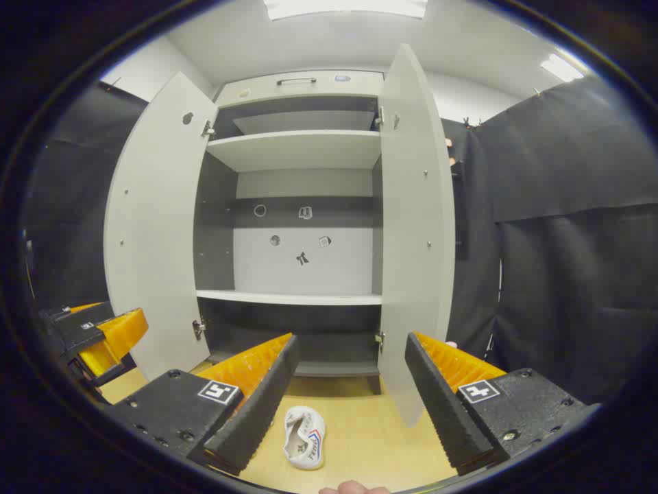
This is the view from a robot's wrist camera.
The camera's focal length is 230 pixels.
- distance from camera to the spot at [446, 300]? Use cm. Leave out the unit.
= 20.0
- i need the depth for the spot at [439, 235]
Use cm. Leave out the unit.
= 21.2
- Please report the distance between the lens and the spot at [484, 315]. Use cm. Leave out the unit.
= 92.7
- Say the depth of the spot at [455, 307]. Use cm. Leave out the unit.
= 94.7
